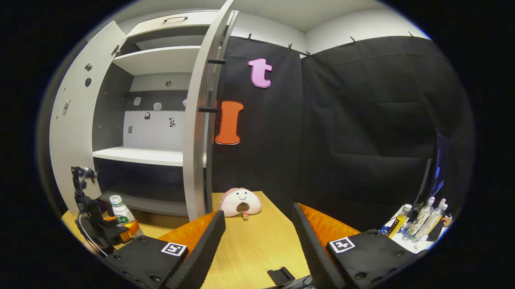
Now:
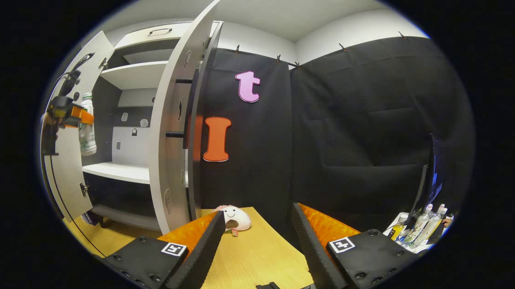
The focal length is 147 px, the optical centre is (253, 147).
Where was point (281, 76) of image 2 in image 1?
[293, 64]
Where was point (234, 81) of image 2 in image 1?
[247, 67]
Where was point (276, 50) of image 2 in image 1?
[287, 39]
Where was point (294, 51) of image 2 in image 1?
[304, 40]
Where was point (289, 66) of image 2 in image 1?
[301, 55]
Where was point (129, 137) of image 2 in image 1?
[141, 121]
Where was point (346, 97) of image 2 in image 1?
[356, 88]
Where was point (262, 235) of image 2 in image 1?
[272, 219]
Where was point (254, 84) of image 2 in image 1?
[266, 71]
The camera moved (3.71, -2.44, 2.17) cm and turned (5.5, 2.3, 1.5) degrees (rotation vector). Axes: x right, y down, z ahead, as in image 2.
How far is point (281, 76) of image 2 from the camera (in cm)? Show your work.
In image 1: (293, 64)
Lens distortion: too large to triangulate
Depth by eye ≈ 109.2 cm
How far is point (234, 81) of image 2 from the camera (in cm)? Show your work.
In image 1: (247, 67)
Lens distortion: too large to triangulate
Depth by eye ≈ 94.0 cm
